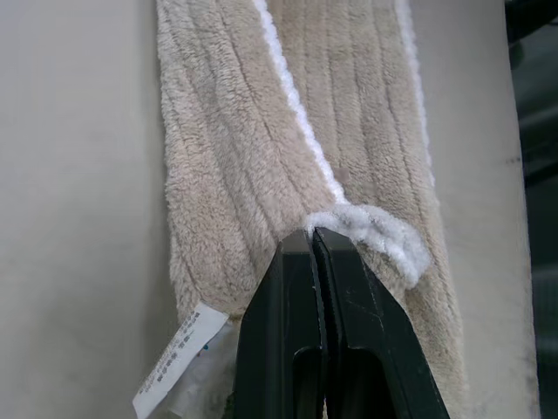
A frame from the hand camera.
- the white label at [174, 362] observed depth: 84 mm
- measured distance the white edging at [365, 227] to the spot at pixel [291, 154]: 34 mm
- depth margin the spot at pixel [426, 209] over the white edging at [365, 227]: 22 mm
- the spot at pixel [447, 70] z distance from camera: 161 mm
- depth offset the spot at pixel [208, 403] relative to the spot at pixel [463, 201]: -54 mm
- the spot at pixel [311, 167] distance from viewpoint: 114 mm
